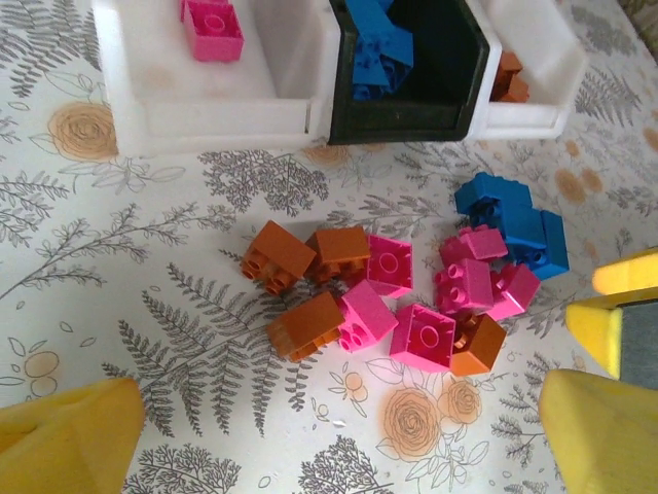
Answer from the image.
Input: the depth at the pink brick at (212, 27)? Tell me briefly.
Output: Relative to the camera, the pink brick at (212, 27) sits at a depth of 10.7in.
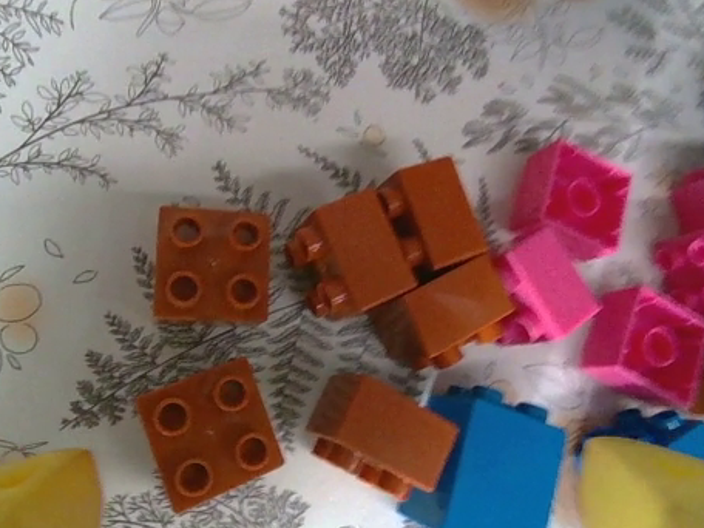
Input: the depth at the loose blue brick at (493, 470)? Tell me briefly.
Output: Relative to the camera, the loose blue brick at (493, 470) sits at a depth of 6.7in.
